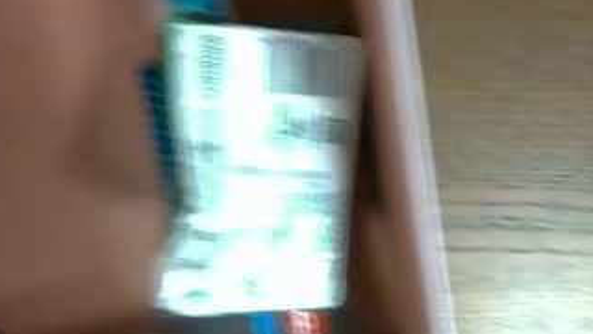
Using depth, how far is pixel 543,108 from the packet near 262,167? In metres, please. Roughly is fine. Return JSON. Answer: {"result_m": 0.12}
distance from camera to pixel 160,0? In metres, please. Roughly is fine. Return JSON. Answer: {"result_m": 0.20}
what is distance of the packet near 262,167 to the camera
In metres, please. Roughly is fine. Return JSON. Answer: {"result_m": 0.17}
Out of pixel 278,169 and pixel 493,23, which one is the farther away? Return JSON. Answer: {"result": "pixel 493,23"}
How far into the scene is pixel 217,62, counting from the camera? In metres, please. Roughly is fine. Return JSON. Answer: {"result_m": 0.16}
